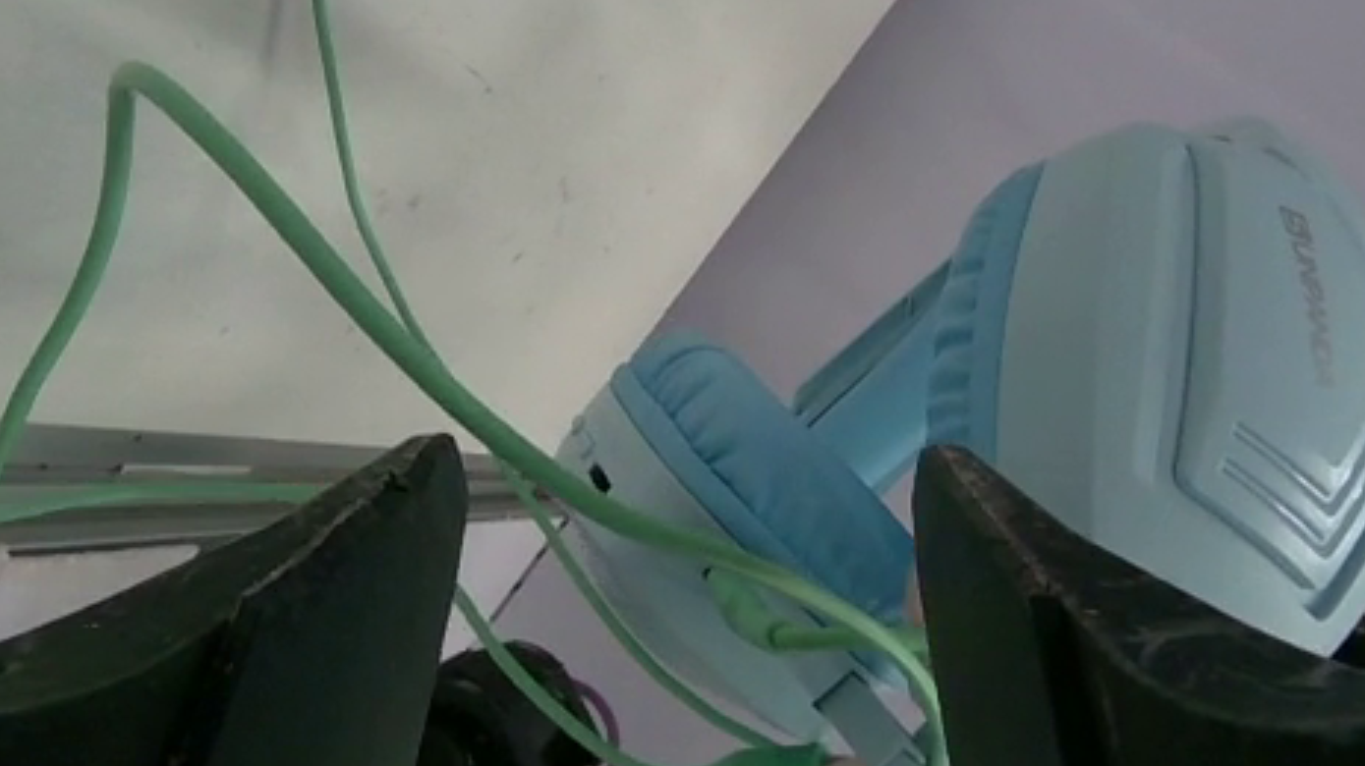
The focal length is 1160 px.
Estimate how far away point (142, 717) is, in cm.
7.1
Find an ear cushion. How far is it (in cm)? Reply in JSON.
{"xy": [779, 490], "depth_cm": 21.8}
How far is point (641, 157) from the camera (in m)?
0.557
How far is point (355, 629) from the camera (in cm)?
11.0
